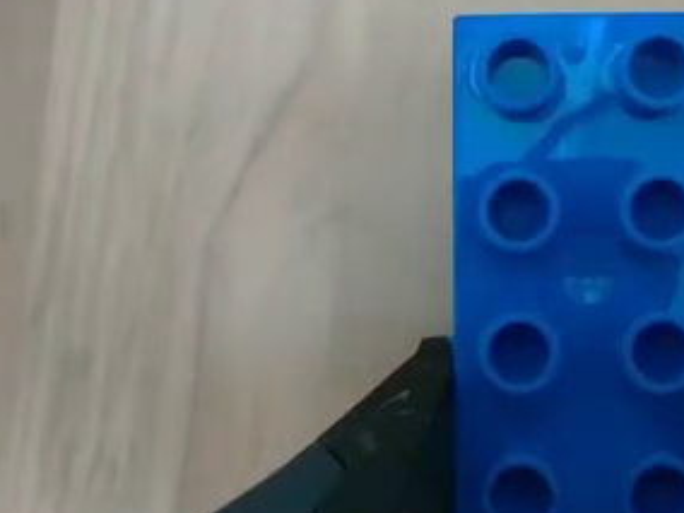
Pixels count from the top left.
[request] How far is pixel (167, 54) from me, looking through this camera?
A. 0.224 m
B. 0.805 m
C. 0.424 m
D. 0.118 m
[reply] D.
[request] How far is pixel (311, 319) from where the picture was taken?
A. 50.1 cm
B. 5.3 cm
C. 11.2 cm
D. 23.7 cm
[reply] C.
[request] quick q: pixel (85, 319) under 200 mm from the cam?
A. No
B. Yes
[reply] B.
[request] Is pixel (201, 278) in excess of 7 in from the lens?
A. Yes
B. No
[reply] B.
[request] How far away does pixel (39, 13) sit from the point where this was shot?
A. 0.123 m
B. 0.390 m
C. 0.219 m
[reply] A.
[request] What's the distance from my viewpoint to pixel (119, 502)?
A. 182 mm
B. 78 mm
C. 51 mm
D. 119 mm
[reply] D.
